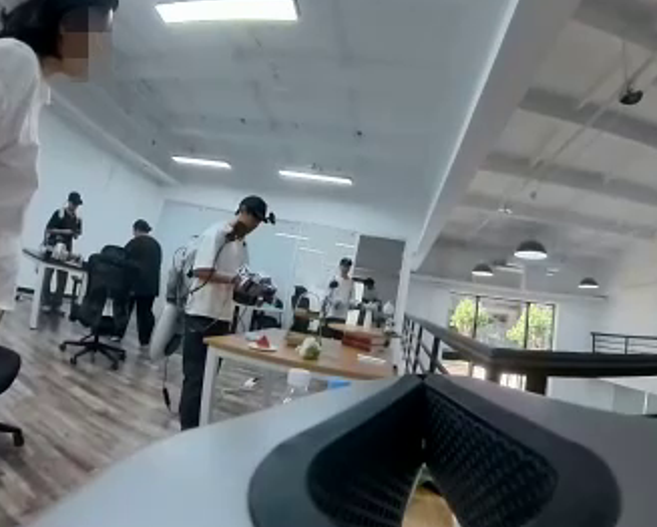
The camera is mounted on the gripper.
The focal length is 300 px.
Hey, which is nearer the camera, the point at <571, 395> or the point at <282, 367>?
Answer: the point at <282, 367>
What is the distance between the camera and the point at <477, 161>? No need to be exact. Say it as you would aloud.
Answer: one hundred eighty centimetres
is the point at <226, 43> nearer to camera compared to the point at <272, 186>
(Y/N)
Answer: Y
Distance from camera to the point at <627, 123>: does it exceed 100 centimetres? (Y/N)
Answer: Y
